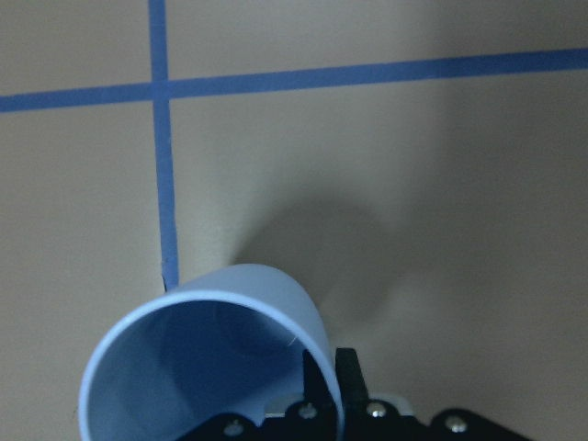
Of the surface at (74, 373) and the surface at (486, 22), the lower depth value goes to the surface at (486, 22).
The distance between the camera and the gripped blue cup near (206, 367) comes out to 20 cm.
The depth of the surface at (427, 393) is 23 cm.
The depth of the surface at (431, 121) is 22 cm.
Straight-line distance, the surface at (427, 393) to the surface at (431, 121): 14 cm.
